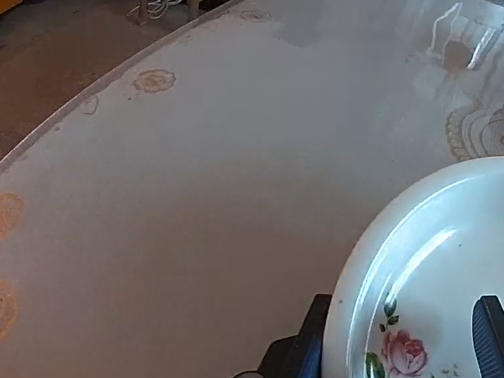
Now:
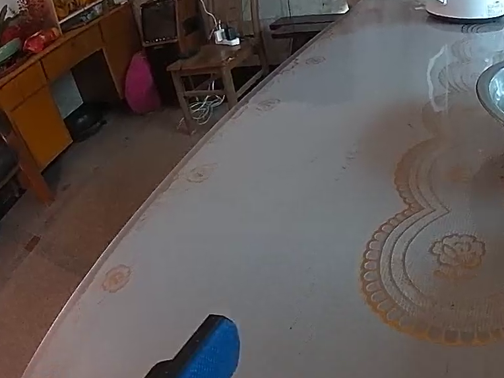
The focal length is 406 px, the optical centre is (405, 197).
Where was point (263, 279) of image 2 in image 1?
[349, 119]
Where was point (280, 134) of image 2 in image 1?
[339, 12]
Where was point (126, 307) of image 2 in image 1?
[173, 111]
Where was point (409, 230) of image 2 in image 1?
[479, 122]
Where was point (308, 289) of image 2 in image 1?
[398, 140]
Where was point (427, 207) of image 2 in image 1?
[489, 111]
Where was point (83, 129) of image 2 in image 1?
out of view
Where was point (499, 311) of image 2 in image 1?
out of view
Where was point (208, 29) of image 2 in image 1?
out of view
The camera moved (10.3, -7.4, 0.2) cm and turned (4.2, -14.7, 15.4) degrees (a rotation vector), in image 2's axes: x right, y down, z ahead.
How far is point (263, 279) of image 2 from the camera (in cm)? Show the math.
Match in image 1: (349, 119)
Lens distortion: too large to triangulate
Depth by eye ≈ 22.9 cm
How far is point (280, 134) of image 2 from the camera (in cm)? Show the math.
Match in image 1: (339, 12)
Lens distortion: too large to triangulate
Depth by eye ≈ 35.4 cm
